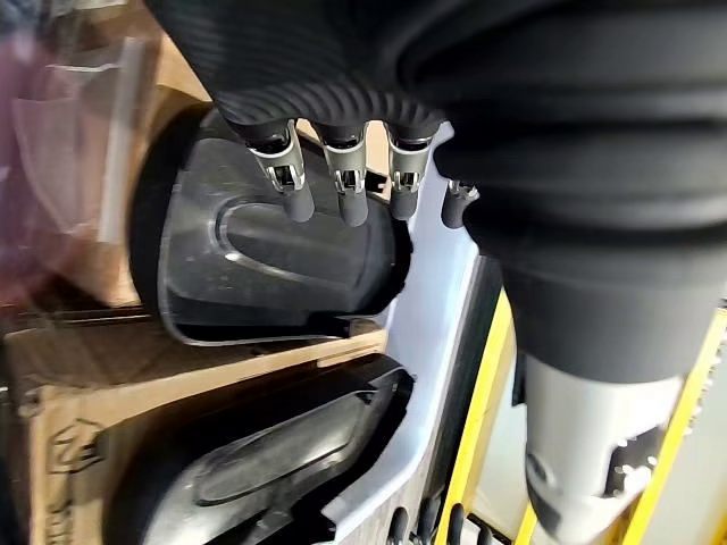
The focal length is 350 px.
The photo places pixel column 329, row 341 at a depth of 31.9 centimeters.
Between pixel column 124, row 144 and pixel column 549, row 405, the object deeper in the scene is pixel column 124, row 144.
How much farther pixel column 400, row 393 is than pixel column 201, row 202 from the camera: 17.5 centimeters.
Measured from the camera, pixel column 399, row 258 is 41.6 centimeters away.
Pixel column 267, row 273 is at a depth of 29.0 centimeters.
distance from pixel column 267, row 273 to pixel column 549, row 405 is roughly 25.6 centimeters
